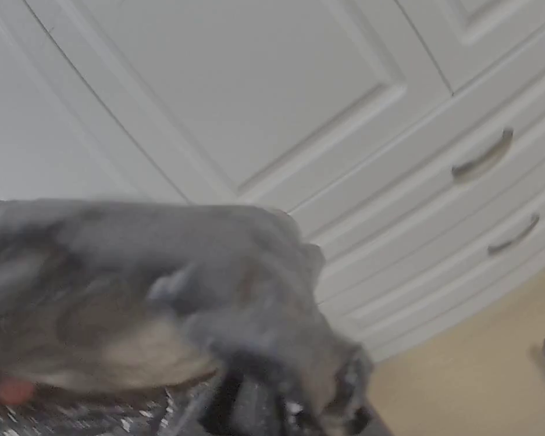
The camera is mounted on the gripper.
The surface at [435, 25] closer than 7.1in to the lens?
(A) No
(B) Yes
A
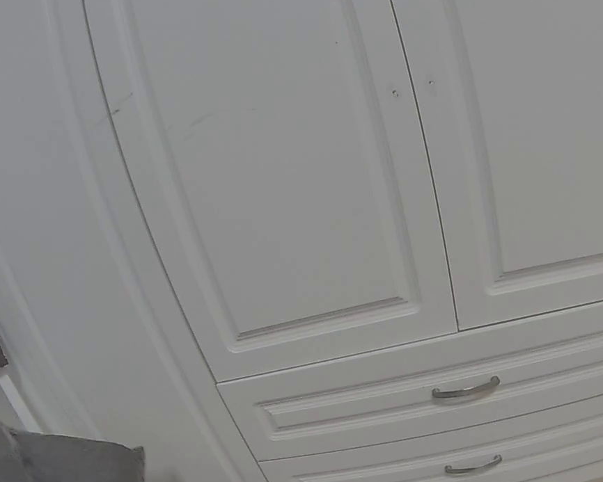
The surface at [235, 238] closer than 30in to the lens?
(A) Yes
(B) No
A
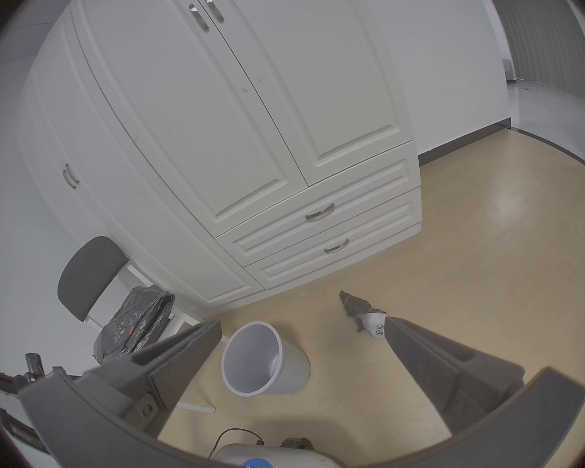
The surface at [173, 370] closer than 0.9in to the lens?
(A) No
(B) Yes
A
